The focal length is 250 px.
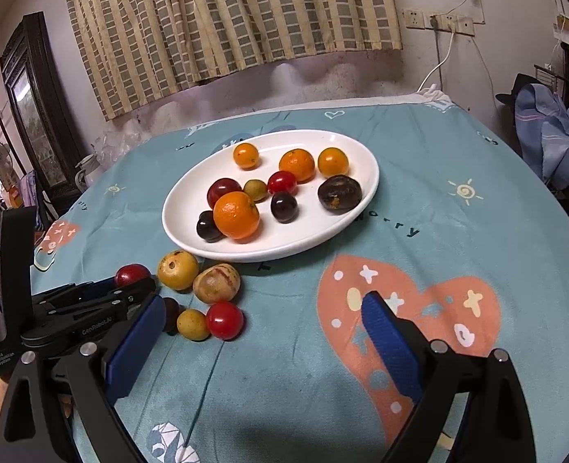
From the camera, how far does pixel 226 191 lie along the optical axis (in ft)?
0.870

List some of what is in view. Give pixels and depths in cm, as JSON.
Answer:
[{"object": "plate", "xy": [367, 187], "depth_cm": 24.1}]

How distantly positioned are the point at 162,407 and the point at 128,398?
3.6cm

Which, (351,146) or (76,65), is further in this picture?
(76,65)

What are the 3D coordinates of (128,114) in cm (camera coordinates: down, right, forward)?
(-63.8, -84.1, 107.0)

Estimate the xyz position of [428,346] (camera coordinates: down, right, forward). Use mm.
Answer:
(40, 51, 71)

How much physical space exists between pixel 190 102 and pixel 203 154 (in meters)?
0.792

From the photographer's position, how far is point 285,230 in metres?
0.250

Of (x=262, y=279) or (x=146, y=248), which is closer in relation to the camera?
(x=262, y=279)

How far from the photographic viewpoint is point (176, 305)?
0.188 m

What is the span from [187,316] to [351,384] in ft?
0.428

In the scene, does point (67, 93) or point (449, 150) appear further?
point (67, 93)

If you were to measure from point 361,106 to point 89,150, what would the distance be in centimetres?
166.4

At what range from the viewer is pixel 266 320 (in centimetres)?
18.5

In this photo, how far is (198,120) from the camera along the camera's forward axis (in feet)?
3.567

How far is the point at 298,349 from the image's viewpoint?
0.532 feet

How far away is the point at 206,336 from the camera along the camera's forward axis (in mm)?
180

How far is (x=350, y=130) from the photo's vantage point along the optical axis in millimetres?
401
